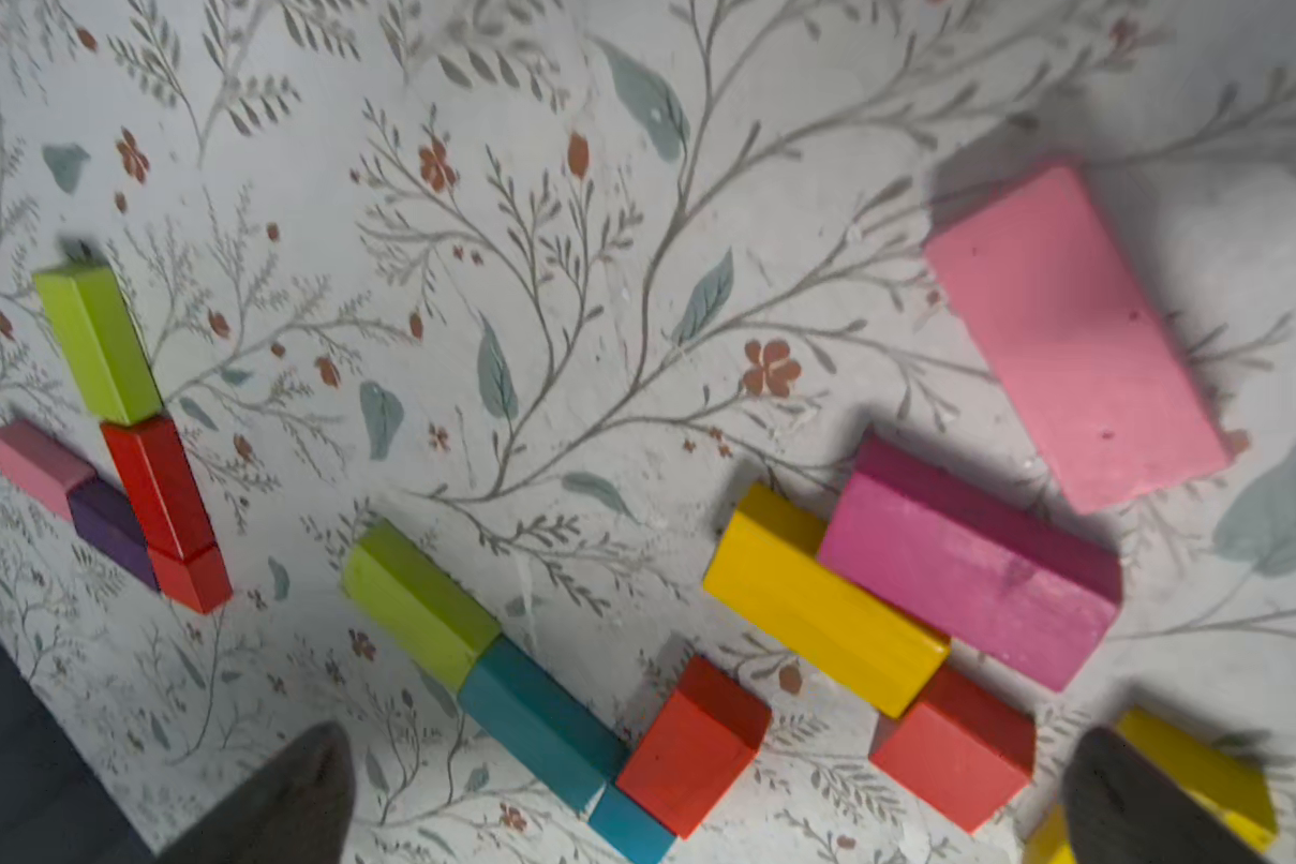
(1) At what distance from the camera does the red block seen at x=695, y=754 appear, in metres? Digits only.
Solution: 0.223
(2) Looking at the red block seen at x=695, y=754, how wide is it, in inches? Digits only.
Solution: 1.1
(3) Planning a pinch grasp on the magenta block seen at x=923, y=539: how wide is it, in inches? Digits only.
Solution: 1.2
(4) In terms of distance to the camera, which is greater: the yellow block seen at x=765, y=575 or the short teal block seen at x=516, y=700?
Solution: short teal block
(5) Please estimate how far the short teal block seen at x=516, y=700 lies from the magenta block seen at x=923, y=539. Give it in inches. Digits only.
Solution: 6.6
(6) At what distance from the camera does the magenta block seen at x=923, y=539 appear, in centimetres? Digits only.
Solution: 16.2
